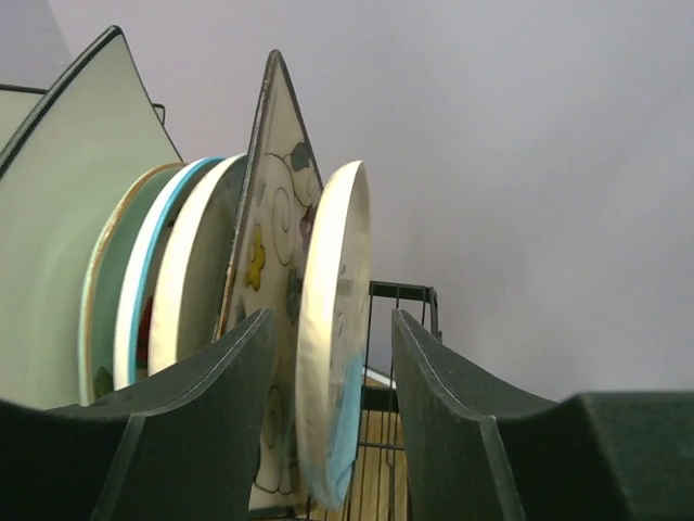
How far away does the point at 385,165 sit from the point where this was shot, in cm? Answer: 46.8
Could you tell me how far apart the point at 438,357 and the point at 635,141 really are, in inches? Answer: 13.9
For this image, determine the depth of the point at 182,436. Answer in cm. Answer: 6.7
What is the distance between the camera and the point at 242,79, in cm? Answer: 48.4
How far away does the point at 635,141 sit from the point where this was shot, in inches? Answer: 13.7
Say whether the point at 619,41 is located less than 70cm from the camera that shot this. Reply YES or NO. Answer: YES
